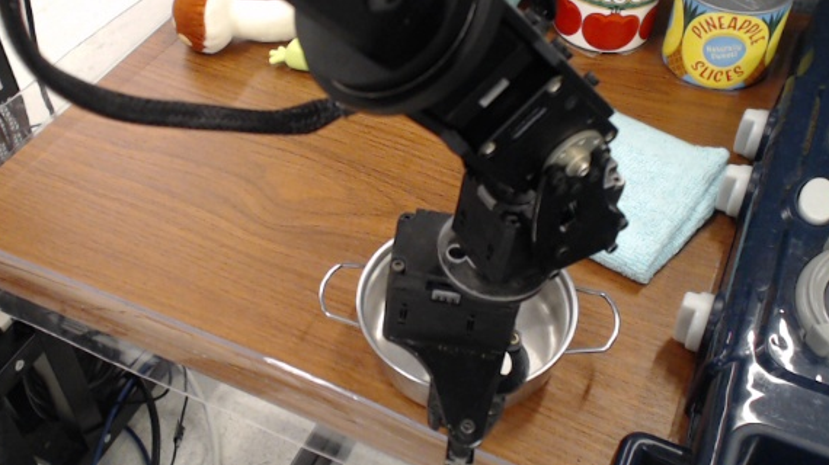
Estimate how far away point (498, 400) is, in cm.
33.2
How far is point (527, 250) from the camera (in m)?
0.283
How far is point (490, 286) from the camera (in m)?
0.292
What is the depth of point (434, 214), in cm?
31.2
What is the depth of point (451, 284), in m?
0.298
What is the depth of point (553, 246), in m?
0.272
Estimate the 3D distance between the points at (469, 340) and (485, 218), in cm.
6.4
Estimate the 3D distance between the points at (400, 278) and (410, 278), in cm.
0.4
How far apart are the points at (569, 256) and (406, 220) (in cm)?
5.9
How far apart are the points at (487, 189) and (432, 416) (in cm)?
11.2
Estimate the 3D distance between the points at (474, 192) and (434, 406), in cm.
10.0
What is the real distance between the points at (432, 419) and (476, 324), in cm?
5.3
